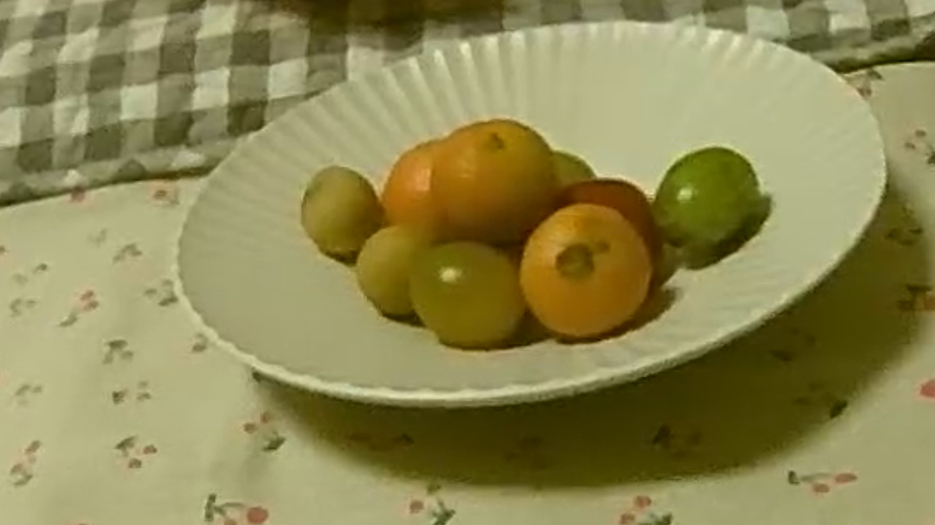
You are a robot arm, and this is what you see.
Operator: For a 0.01 meters opening, is the orange near (588, 267) narrow enough?
A. Yes
B. No
Robot: B.
Operator: In terms of depth, which comes first from the camera: the orange near (588, 267) or the white ribbed plate near (625, 95)?
A. the white ribbed plate
B. the orange
Robot: B.
Operator: What's the distance to the green fruit near (464, 290) from the camera position?
A. 0.19 meters
B. 0.34 meters
C. 0.60 meters
D. 0.11 meters
Robot: B.
